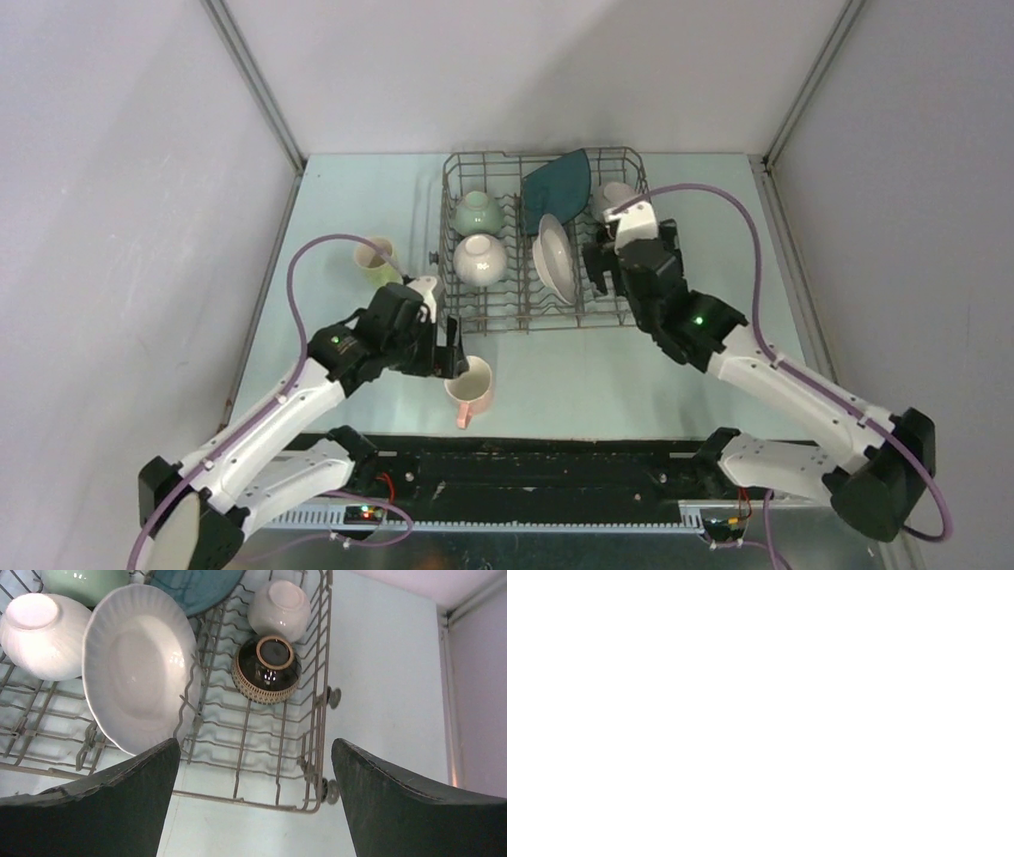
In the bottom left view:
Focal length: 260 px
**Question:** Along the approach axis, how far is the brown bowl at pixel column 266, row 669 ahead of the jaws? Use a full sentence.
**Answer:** The approach-axis offset between the TCP and the brown bowl at pixel column 266, row 669 is 191 mm.

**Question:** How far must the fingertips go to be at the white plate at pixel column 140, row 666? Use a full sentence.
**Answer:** From the end effector fingertips to the white plate at pixel column 140, row 666 it is 210 mm.

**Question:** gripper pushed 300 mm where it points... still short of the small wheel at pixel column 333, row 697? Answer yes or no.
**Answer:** no

